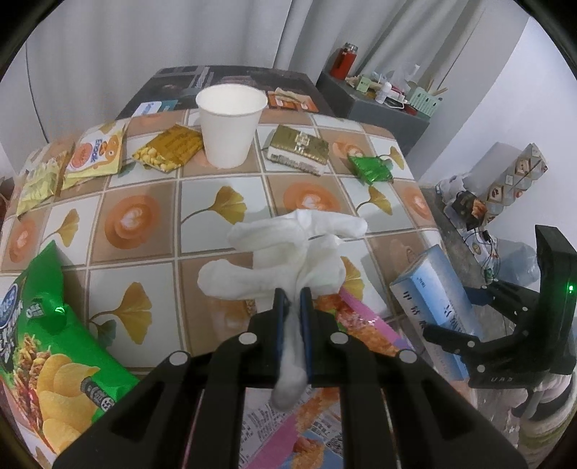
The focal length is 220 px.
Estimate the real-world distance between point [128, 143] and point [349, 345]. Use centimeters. As the crow flies, point [128, 143] to point [349, 345] is 33.4 cm.
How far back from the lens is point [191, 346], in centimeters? Point [191, 346] sits 14.6 cm from the camera.
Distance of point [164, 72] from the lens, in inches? Point [164, 72] is at a depth of 18.3 in.
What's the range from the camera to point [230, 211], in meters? The camera sees point [230, 211] at a depth of 0.215 m.
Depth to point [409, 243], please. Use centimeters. Looking through the camera, point [409, 243] is about 25.9 cm away.
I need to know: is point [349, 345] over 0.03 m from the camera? yes
